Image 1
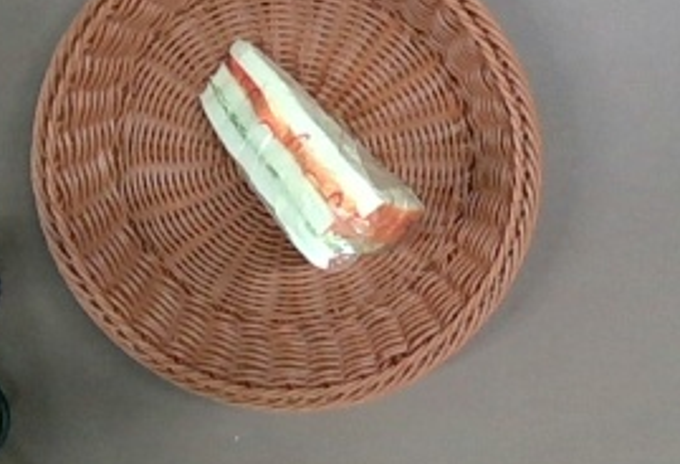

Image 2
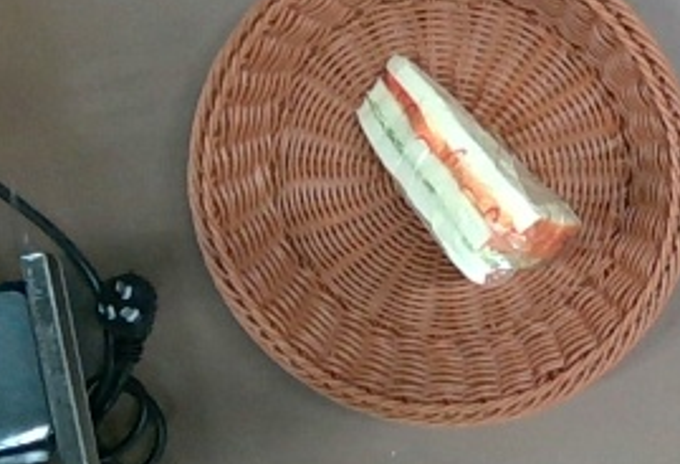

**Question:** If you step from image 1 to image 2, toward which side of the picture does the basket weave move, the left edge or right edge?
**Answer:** right edge

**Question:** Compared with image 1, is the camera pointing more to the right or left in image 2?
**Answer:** left

